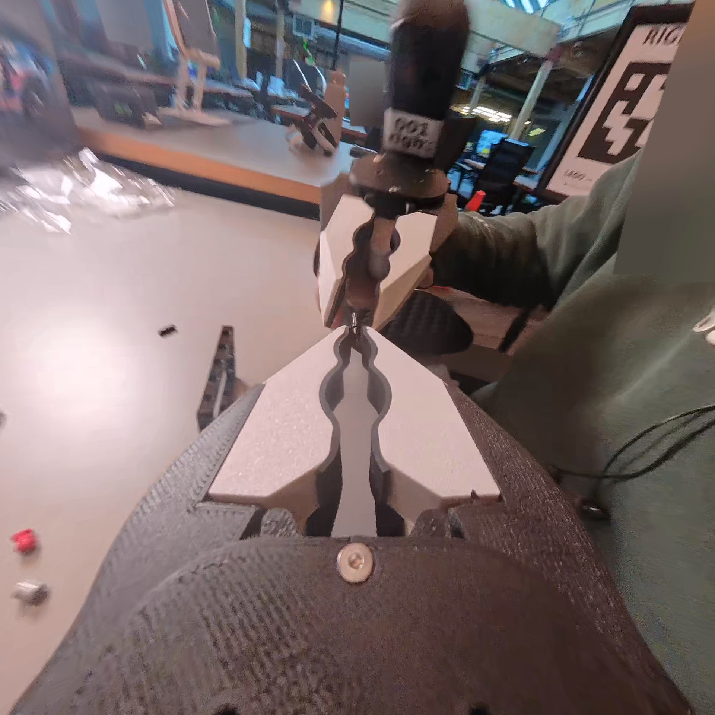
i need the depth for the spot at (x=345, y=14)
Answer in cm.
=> 466.5 centimeters
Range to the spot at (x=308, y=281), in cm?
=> 43.1 centimeters
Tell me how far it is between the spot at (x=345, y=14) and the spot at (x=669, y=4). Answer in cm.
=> 635.8 centimeters
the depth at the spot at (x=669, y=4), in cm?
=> 49.8 centimeters
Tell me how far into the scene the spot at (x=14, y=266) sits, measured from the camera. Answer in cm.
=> 31.5 centimeters
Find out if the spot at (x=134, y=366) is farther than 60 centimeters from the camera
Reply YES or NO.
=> NO
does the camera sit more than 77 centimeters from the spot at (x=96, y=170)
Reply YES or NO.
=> NO
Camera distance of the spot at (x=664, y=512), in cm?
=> 15.2 centimeters
